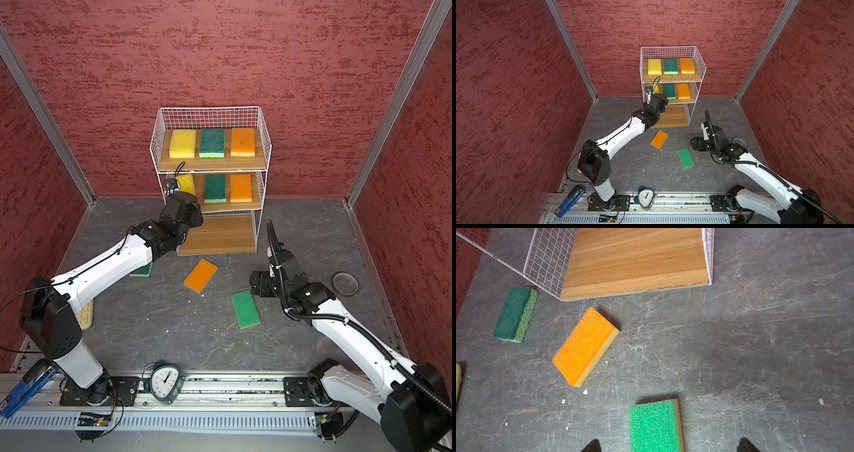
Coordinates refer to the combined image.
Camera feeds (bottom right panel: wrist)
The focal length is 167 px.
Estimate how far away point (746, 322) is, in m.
0.228
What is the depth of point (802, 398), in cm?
19.0
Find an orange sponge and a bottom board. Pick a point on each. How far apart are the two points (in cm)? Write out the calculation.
Orange sponge: at (584, 345), depth: about 28.0 cm
Bottom board: at (637, 251), depth: about 29.8 cm
Offset across the image: about 18.0 cm
Depth offset = 29.8 - 28.0 = 1.8 cm
Straight-line distance = sqrt(offset across the image^2 + depth offset^2) = sqrt(18.0^2 + 1.8^2) = 18.1 cm
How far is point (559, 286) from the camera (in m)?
0.344
